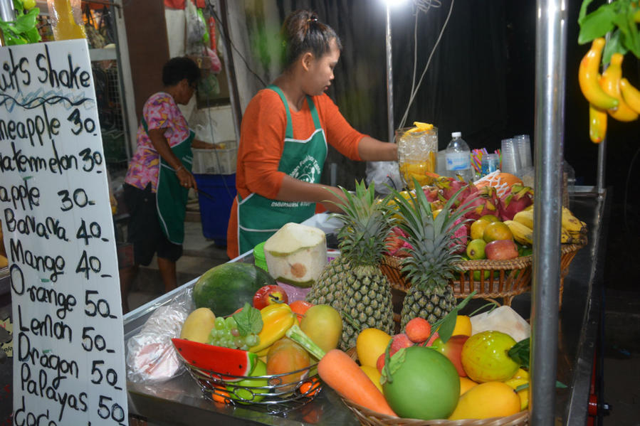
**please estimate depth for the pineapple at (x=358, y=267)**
About 147.5 centimetres from the camera.

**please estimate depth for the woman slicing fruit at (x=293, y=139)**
About 252.0 centimetres from the camera.

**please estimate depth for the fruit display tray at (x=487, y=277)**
About 153.3 centimetres from the camera.

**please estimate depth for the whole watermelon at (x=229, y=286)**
About 154.8 centimetres from the camera.

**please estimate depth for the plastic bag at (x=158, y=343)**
About 142.2 centimetres from the camera.

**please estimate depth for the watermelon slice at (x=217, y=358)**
About 125.1 centimetres from the camera.

